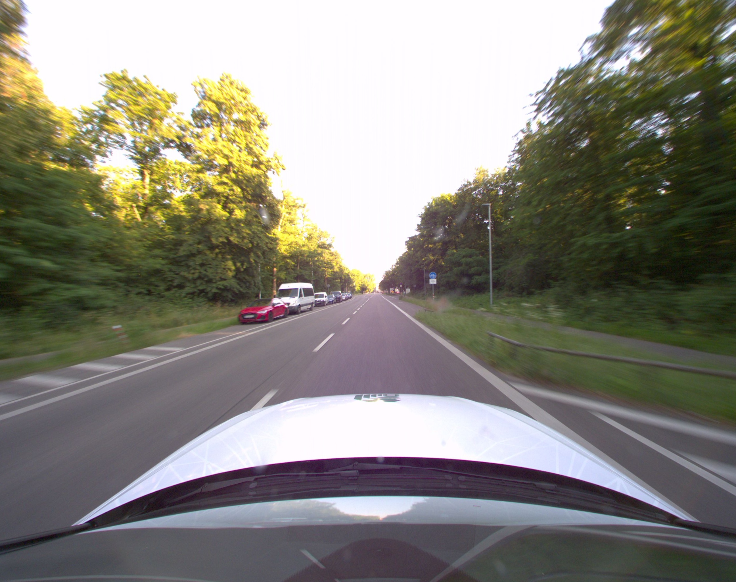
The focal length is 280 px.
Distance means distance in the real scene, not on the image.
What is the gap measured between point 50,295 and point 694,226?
27295 mm

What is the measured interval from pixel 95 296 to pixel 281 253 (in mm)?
26733

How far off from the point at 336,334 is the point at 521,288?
786 inches

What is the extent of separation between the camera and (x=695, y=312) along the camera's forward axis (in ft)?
26.8

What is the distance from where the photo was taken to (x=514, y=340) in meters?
5.22

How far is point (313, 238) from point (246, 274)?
1419 inches

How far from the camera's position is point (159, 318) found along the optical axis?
15830 mm

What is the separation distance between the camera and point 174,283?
66.7 feet

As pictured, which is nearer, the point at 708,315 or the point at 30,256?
the point at 708,315

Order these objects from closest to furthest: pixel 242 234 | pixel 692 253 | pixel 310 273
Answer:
pixel 692 253, pixel 242 234, pixel 310 273

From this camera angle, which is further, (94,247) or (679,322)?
(94,247)

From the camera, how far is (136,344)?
931 cm

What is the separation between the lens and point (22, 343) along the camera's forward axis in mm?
9284

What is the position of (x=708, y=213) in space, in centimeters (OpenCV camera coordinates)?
(1204, -267, 988)

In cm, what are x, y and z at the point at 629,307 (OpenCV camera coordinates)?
(1007, 72, 1079)

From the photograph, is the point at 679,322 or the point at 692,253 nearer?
the point at 679,322

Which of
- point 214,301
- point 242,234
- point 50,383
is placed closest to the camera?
point 50,383

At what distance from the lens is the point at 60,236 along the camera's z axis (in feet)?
38.0

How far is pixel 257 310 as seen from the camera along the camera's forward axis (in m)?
15.6

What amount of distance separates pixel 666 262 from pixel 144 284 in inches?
1224

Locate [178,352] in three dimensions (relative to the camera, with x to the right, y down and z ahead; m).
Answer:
(-5.45, 1.73, 7.69)

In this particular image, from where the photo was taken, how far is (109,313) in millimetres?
13426

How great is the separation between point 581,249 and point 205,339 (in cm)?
1782
